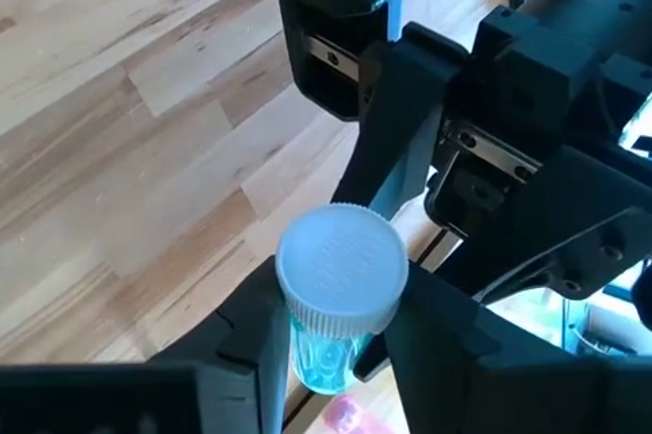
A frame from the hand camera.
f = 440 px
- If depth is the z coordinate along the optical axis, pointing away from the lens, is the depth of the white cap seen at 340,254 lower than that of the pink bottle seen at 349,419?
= yes
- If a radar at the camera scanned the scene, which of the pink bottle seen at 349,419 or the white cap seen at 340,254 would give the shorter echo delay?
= the white cap
